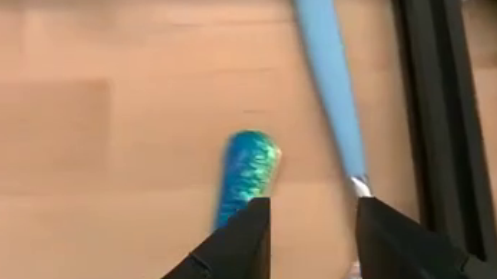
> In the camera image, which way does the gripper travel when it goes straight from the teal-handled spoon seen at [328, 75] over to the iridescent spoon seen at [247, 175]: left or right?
left
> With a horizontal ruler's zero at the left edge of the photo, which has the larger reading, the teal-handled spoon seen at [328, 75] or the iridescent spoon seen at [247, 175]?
the teal-handled spoon
